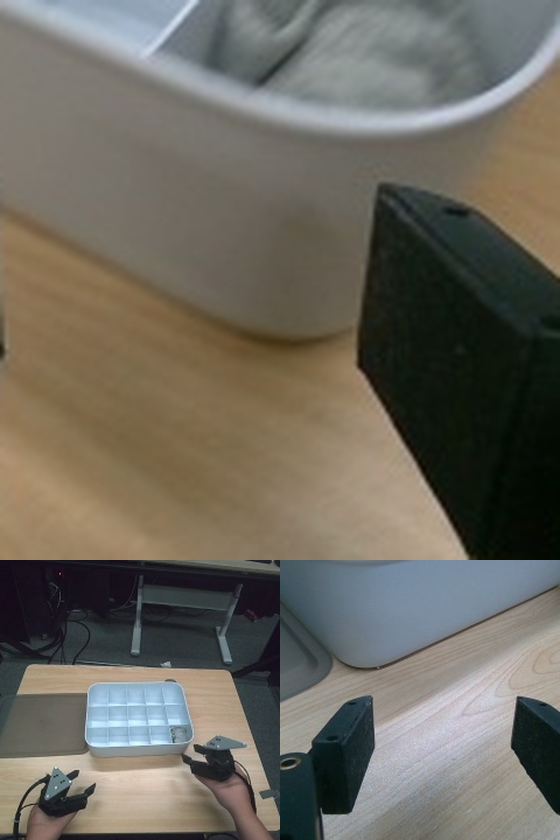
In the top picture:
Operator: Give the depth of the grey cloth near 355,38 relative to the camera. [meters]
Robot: 0.183 meters
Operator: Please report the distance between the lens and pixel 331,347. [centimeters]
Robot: 19.1 centimeters
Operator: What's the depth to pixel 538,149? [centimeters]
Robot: 22.9 centimeters
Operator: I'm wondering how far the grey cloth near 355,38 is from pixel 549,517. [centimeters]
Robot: 12.2 centimeters
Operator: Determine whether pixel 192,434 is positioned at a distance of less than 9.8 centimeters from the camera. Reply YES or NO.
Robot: NO
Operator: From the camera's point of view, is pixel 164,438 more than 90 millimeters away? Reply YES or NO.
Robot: YES
